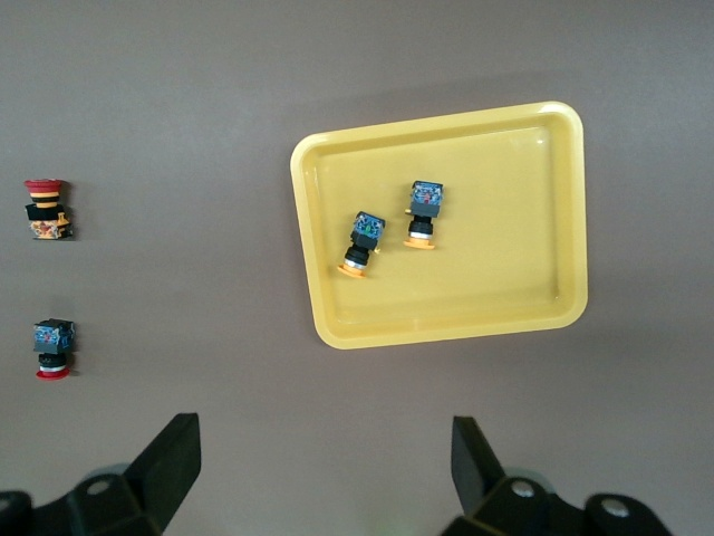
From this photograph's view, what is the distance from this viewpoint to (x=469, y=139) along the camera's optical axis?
0.515 m

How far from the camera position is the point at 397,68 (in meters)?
0.502

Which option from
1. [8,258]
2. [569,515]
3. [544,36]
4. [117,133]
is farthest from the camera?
[8,258]

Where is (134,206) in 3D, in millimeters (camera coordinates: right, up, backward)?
(-292, 83, -556)

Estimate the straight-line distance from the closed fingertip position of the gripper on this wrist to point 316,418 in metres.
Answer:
0.466

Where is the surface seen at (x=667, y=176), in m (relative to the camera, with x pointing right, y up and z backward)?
(0.365, 0.110, -0.507)

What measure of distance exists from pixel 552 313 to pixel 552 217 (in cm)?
11.9

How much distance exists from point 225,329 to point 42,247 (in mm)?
271

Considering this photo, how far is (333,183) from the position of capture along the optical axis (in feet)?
1.753

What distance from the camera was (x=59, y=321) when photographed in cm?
59.8

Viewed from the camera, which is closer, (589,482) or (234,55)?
(234,55)

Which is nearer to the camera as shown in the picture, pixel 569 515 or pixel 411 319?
pixel 569 515

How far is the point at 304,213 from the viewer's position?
1.695 ft

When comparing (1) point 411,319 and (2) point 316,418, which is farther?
(2) point 316,418

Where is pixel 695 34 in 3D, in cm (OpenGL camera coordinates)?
(37.1, 26.1, -47.5)

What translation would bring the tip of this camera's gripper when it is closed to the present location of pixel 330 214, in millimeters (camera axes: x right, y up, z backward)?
(-26, 128, -379)

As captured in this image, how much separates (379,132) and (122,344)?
0.454 meters

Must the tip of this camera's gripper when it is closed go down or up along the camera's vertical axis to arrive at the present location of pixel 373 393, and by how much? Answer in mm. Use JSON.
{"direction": "down", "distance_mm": 109}

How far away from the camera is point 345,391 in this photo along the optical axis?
59.1 cm

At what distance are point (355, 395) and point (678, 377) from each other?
424mm

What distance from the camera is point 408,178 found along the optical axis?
52.8 cm

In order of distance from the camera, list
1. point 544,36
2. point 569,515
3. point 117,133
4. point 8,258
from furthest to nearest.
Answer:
point 8,258 > point 117,133 > point 544,36 > point 569,515

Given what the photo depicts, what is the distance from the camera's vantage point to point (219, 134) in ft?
1.741

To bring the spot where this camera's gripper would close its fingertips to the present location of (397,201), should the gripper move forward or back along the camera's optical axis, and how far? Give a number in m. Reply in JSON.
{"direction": "forward", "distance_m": 0.371}

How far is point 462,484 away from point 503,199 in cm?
44.5

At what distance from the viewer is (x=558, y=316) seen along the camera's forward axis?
52.6cm
